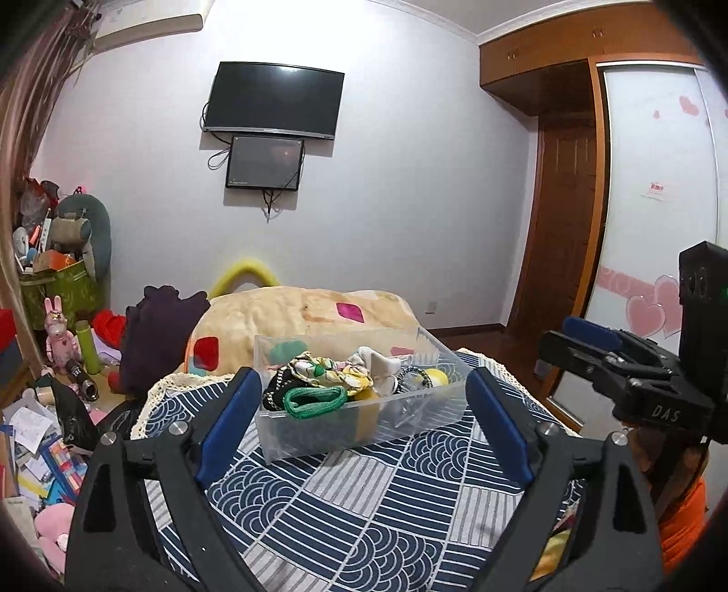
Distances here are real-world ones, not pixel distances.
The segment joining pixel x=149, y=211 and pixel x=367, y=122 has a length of 137.2 centimetres.
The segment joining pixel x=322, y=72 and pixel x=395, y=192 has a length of 88.0 centimetres.
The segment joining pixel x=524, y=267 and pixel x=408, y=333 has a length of 217.4 centimetres.
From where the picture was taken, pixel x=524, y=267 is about 214.6 centimetres away.
